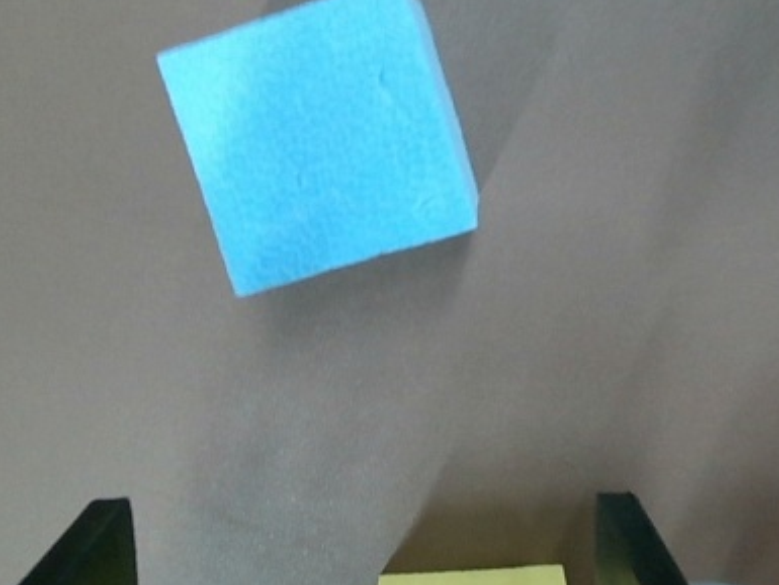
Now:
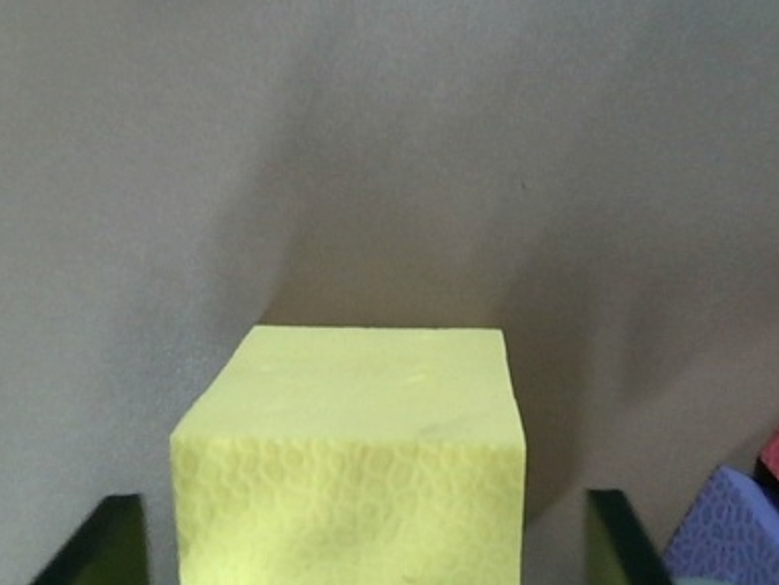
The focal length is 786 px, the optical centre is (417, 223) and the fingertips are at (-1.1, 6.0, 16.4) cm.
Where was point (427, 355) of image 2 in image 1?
out of view
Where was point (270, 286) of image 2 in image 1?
[392, 547]
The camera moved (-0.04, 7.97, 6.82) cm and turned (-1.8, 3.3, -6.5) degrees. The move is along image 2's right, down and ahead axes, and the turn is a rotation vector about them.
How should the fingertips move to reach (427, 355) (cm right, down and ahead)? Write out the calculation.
Match in image 1: out of view, so can't triangulate
Depth by eye ~ 17.1 cm
Right of the camera = (x - centre x) * depth / focal length = (427 - 417) * 17.1 / 786 = 0.2 cm
Down from the camera = (y - centre y) * depth / focal length = (355 - 223) * 17.1 / 786 = 2.9 cm
Offset = (right, down, depth) - fingertips = (0.2, 2.9, 17.1) - (-1.1, 6.0, 16.4) = (1.3, -3.1, 0.7) cm
Is that point where the fingertips would close? no
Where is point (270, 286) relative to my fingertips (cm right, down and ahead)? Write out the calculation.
Match in image 1: (392, 547)
Lens distortion: small
With the camera's turn undone = (392, 547) rotated by (1.8, -3.3, 6.5) degrees = (312, 513)
Shift in y = 513 - 286 = 227 px
Pixels from centre = 513 - 223 = 290 px
Depth = (focal length * move down - pixels from centre * move ahead) / shift = (786 * 7.97 - 290 * 6.82) / 227 = (6264.42 - 1977.8) / 227 = 4286.62 / 227 = 18.9 cm
Right of the camera = (x - centre x) * depth / focal length = (270 - 417) * 18.9 / 786 = -3.5 cm
Down from the camera = (y - centre y) * depth / focal length = (286 - 223) * 18.9 / 786 = 1.5 cm
Offset = (right, down, depth) - fingertips = (-3.5, 1.5, 18.9) - (-1.1, 6.0, 16.4) = (-2.4, -4.5, 2.5) cm
Is that point where the fingertips would close? no
